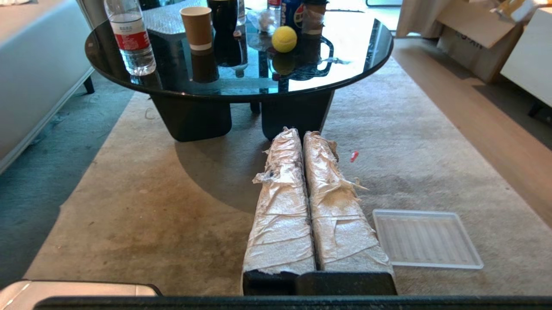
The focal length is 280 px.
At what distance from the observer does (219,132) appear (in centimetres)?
115.7

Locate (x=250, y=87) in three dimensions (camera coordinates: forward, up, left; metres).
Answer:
(0.609, 0.152, 0.056)

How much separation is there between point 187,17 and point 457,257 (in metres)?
0.98

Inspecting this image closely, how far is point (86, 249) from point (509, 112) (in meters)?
1.87

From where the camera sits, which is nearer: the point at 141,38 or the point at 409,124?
the point at 141,38

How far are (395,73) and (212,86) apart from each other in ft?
4.61

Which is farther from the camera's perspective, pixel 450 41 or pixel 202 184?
pixel 450 41

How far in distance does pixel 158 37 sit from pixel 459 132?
49.87 inches

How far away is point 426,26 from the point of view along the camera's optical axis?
1888mm

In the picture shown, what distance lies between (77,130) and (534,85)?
207.2 cm

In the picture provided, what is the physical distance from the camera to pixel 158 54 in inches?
28.80

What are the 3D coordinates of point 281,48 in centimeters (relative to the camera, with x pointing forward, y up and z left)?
(72.6, 28.7, -1.4)

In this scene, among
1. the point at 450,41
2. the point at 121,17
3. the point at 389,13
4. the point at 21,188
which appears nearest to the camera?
the point at 121,17

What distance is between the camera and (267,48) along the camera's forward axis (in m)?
0.78

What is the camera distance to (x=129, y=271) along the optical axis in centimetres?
74.1

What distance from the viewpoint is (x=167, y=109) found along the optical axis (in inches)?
40.03

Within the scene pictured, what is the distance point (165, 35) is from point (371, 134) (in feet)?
2.89

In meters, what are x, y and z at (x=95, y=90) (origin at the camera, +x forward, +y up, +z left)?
(1.446, 0.352, 0.949)

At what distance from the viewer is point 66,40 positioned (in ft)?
3.57

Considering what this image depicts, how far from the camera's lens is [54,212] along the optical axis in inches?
34.66

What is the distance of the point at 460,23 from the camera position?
5.442ft

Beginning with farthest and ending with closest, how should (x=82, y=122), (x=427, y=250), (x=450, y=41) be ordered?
(x=450, y=41), (x=82, y=122), (x=427, y=250)
